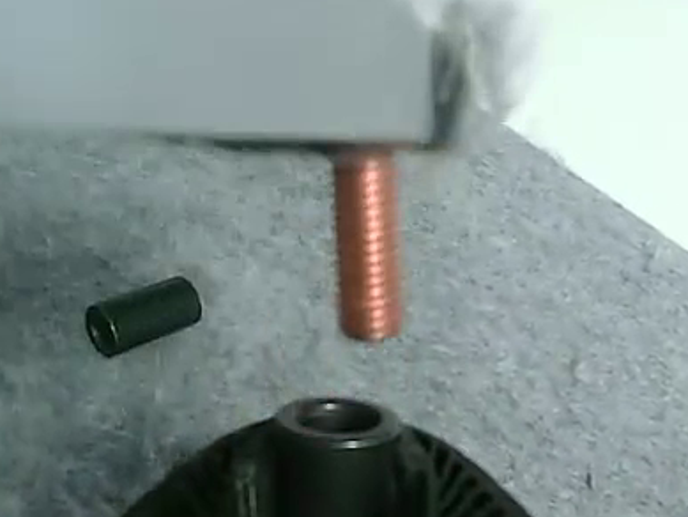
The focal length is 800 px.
(1) how far apart the surface at (386, 220) and the surface at (496, 227)
(A) 30.7 cm (B) 18.2 cm
Solution: (A) 30.7 cm
(2) Along the viewing direction, how far away is the surface at (496, 227)?
(A) 40.4 cm (B) 25.9 cm
Solution: (A) 40.4 cm
(3) the depth at the surface at (565, 482)?
(A) 28.0 cm (B) 19.6 cm
Solution: (A) 28.0 cm
(4) Find the depth of the surface at (122, 409).
(A) 11.3 cm (B) 52.6 cm (C) 24.4 cm
Solution: (C) 24.4 cm
